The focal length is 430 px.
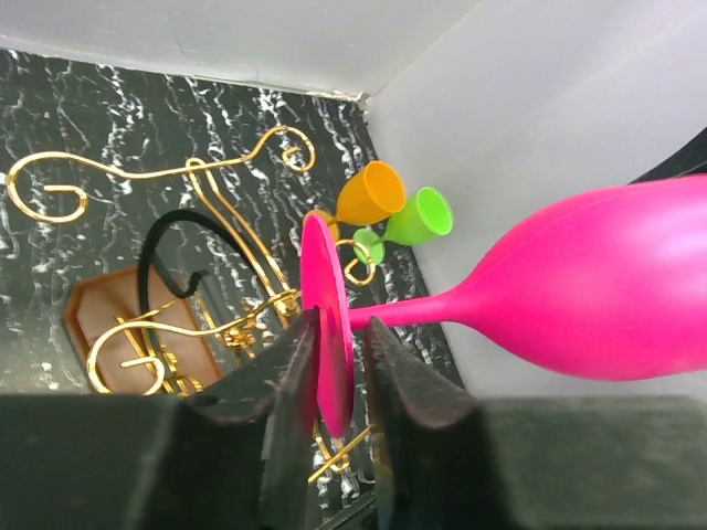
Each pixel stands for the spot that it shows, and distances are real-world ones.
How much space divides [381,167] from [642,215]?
1.715ft

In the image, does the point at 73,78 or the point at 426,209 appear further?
the point at 426,209

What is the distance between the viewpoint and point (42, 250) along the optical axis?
0.482 meters

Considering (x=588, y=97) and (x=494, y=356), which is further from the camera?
(x=494, y=356)

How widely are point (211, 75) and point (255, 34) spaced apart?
0.101 m

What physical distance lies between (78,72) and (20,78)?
71mm

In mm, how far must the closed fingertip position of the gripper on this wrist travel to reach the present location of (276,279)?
209

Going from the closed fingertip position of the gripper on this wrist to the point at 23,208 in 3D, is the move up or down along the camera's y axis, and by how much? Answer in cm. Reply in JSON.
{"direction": "up", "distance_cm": 8.5}

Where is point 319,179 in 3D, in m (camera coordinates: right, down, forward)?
(-0.048, -0.164, 0.801)

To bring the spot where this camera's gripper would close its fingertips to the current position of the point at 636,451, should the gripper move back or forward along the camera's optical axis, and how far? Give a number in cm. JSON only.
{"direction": "back", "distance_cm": 11.6}

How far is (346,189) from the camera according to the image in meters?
0.657

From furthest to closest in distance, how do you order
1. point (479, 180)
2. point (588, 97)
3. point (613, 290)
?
1. point (479, 180)
2. point (588, 97)
3. point (613, 290)

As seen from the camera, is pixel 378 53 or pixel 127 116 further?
pixel 378 53

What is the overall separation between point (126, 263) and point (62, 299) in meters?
0.083

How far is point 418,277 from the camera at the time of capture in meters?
0.886

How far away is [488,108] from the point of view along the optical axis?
0.793 m

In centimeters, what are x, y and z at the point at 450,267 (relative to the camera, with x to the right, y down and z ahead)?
(21.4, 0.0, 88.5)

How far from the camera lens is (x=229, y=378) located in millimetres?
93

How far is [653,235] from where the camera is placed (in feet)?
0.481

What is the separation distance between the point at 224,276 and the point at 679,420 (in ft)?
2.016

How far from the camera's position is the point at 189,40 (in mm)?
648

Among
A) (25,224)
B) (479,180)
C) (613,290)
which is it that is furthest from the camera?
(479,180)

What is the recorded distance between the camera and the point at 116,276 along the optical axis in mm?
511

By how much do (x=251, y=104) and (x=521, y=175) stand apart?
491 mm

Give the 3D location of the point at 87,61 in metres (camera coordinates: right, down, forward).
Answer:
(-0.358, -0.287, 0.592)

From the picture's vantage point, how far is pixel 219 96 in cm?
71.7

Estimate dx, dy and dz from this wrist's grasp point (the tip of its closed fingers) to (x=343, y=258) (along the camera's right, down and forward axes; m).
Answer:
(-0.003, -0.035, 0.619)
